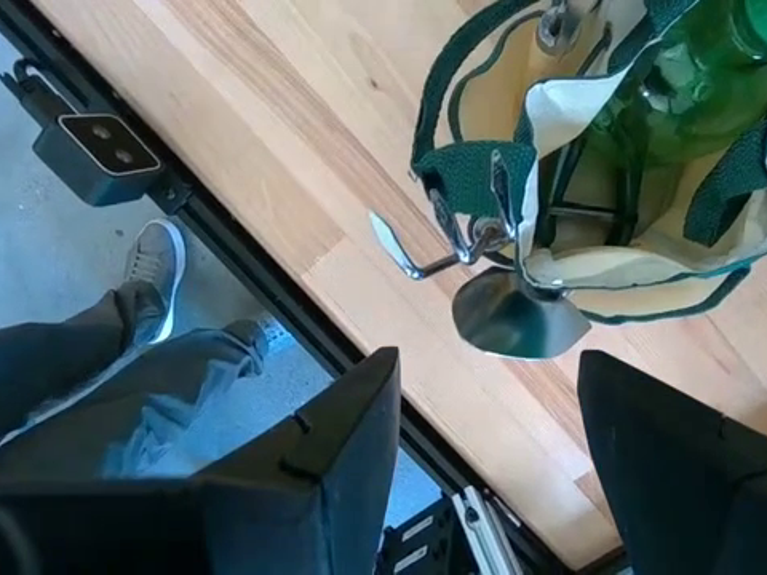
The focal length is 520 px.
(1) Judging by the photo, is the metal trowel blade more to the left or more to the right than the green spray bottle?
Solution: Left
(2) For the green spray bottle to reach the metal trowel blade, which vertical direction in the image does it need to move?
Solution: Down
